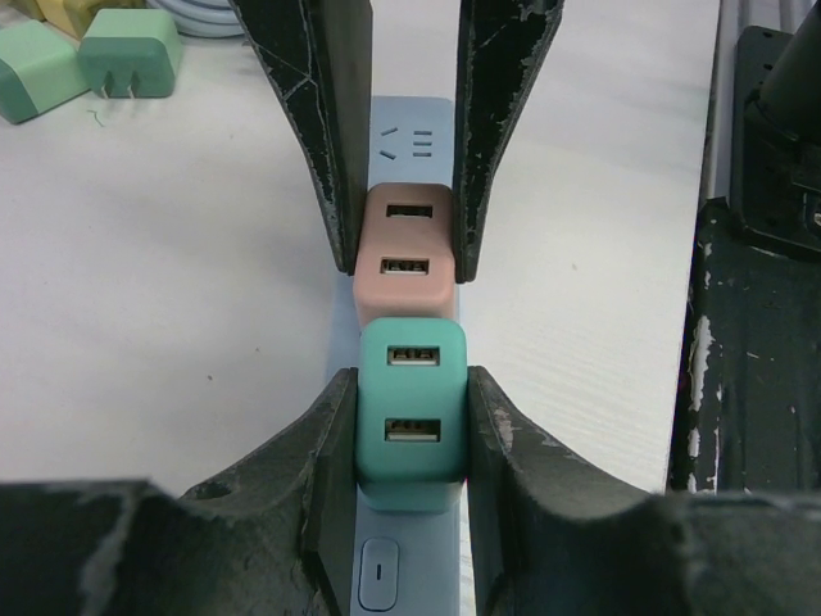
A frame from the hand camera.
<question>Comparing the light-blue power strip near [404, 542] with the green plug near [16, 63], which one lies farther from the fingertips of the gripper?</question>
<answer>green plug</answer>
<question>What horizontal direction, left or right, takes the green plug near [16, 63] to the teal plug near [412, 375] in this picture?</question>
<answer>right</answer>
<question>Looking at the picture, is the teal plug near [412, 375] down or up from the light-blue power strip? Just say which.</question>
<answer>up</answer>
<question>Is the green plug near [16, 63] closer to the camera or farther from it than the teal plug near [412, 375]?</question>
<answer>farther</answer>
